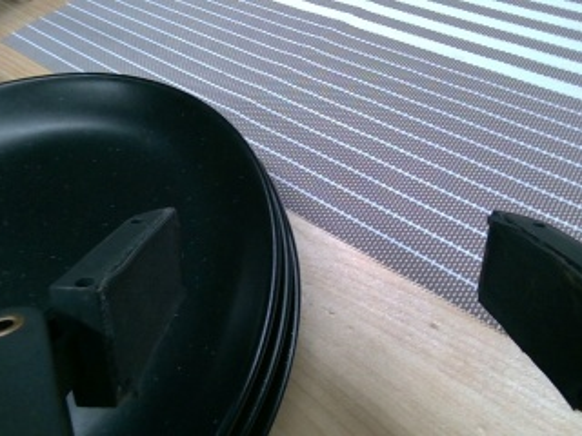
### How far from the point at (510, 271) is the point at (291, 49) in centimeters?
22.6

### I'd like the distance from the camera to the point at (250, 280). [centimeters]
14.3

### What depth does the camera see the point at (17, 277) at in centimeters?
16.7

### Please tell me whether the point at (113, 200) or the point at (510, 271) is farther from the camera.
point at (113, 200)

